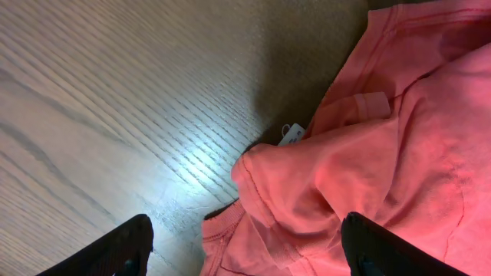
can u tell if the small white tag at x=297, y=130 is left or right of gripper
That's right.

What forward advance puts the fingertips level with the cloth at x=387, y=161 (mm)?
52 millimetres along the approach axis.

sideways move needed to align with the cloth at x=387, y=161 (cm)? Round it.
Around 8 centimetres right.

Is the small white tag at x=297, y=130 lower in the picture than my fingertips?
No.

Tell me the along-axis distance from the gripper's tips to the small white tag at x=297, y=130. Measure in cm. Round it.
Estimated 10 centimetres.

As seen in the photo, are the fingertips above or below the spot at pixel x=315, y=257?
The fingertips appear above the spot at pixel x=315, y=257 in the photo.

